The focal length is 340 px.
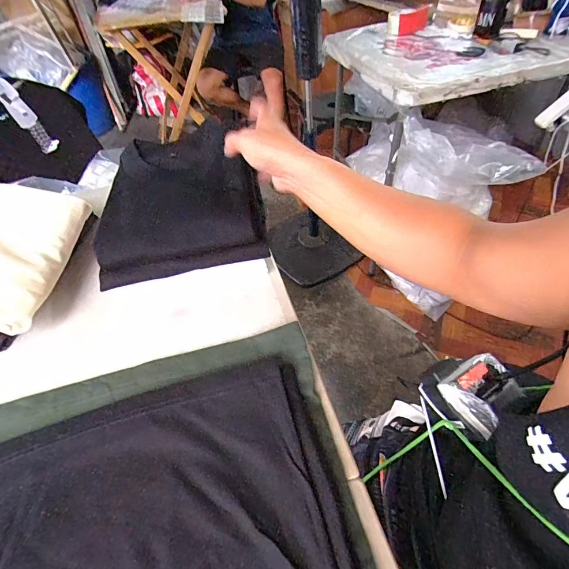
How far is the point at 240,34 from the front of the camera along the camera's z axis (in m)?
2.026

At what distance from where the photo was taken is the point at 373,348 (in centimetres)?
125.3

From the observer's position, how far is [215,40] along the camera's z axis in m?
2.073

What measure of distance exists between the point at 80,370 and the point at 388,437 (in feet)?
1.401

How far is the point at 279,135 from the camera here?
0.392 m

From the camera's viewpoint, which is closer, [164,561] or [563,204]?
[164,561]

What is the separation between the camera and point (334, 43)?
3.797ft

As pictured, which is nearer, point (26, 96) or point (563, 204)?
point (26, 96)

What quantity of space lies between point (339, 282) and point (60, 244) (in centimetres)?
114.4

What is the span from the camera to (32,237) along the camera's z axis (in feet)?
1.515

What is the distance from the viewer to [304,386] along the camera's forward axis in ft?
1.174

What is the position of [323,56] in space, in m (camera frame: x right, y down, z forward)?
(0.143, -0.840, 1.247)

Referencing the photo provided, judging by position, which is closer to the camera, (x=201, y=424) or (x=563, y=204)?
(x=201, y=424)

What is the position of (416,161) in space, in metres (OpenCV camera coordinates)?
(0.397, -0.368, 1.017)

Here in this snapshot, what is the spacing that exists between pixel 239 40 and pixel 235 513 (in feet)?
8.097

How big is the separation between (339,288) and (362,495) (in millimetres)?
1176

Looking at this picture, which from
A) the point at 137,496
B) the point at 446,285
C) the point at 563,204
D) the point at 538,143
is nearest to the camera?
the point at 137,496

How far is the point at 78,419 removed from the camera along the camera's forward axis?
351 mm

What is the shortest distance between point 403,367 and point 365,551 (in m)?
0.986

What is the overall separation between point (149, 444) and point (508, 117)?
8.192ft

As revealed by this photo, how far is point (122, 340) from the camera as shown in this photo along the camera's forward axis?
45.6cm

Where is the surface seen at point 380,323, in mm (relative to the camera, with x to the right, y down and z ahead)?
(374, 152, 1327)

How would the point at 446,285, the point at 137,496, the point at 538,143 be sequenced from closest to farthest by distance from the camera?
the point at 137,496 → the point at 446,285 → the point at 538,143
